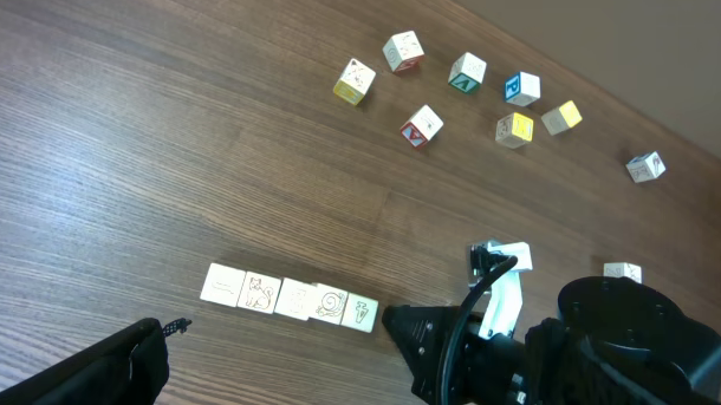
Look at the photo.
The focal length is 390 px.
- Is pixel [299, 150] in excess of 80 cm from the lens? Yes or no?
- No
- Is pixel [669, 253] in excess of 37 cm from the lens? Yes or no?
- Yes
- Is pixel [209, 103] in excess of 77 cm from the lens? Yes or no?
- No
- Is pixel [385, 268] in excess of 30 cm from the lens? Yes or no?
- Yes
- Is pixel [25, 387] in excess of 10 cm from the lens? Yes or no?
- No
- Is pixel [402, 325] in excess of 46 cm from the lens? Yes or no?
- No
